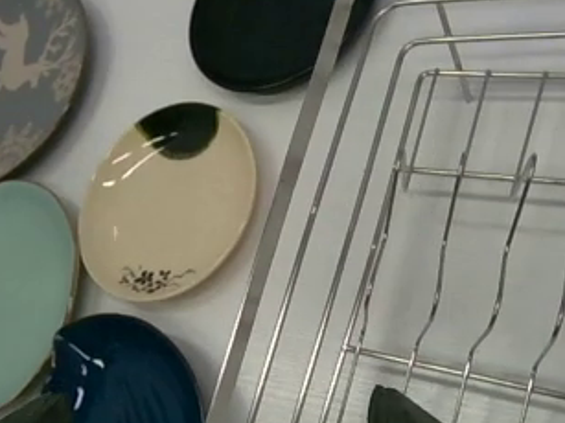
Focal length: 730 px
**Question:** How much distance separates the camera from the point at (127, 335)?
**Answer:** approx. 18 in

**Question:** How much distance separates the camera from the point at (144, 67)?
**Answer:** approx. 23 in

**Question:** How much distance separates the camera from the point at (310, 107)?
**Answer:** approx. 15 in

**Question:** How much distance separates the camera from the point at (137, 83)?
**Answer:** approx. 23 in

